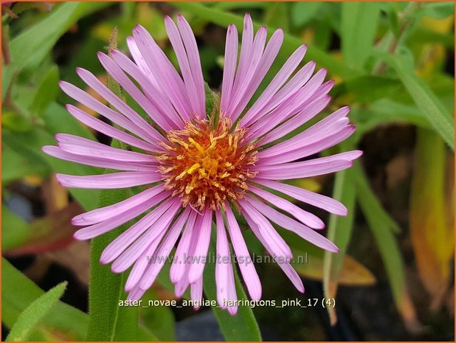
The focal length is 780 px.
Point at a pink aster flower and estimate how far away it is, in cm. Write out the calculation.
Position in the image: (204, 158)
Edges: (74, 218), (346, 108)
Size in the image = √((346 - 74)² + (218 - 108)²) = 293 px
True size ≈ 3.7 cm
Depth = focal length · true size / size in the image = 780 · 3.7 / 293 = 9.8 cm
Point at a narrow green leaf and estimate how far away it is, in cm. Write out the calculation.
Position in the image: (102, 275)
Edges: (109, 339), (116, 27)
Size in the image = √((116 - 109)² + (339 - 27)²) = 312 px
True size ≈ 3.9 cm
Depth = focal length · true size / size in the image = 780 · 3.9 / 312 = 9.8 cm
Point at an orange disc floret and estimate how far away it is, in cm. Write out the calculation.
Position in the image: (207, 163)
Edges: (161, 172), (257, 153)
Size in the image = √((257 - 161)² + (172 - 153)²) = 98 px
True size ≈ 1.3 cm
Depth = focal length · true size / size in the image = 780 · 1.3 / 98 = 10.3 cm
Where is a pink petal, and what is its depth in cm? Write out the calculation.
Position in the image: (193, 62)
Edges: (181, 15), (204, 116)
Size in the image = √((204 - 181)² + (116 - 15)²) = 104 px
True size ≈ 1.3 cm
Depth = focal length · true size / size in the image = 780 · 1.3 / 104 = 9.8 cm
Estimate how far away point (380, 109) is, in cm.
13.3
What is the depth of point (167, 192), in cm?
10.3
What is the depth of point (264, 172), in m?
0.102
